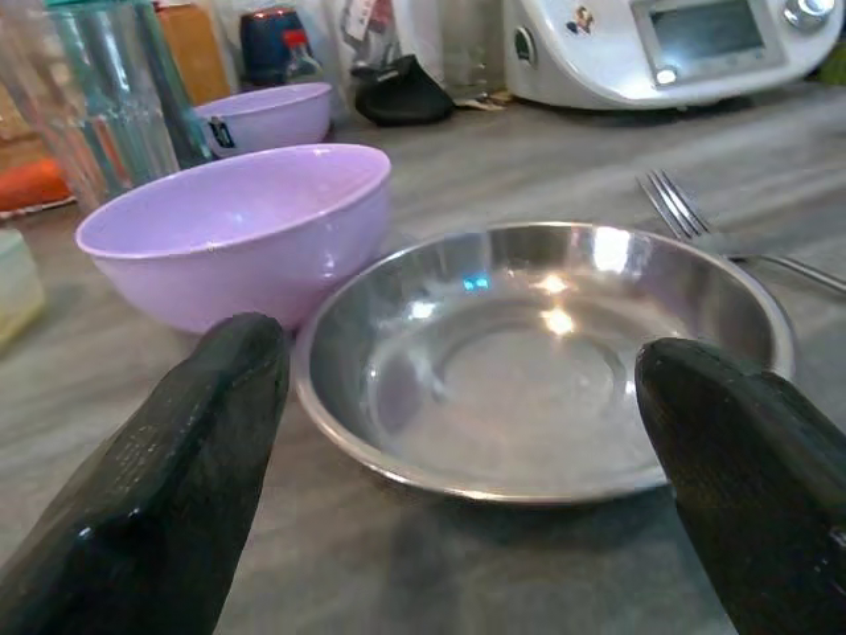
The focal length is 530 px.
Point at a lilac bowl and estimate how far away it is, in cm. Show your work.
Position in the image: (269, 248)
Edges: (96, 264), (388, 224)
Size in the image = √((388 - 96)² + (264 - 224)²) = 295 px
Actual size ≈ 11.5 cm
Depth = focal length × actual size / size in the image = 530 × 11.5 / 295 = 20.7 cm
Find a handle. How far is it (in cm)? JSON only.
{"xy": [134, 552], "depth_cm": 5.5}
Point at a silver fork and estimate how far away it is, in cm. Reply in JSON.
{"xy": [670, 204], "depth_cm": 31.4}
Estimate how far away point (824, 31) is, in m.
0.453
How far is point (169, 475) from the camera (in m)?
0.058
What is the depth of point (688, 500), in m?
0.083
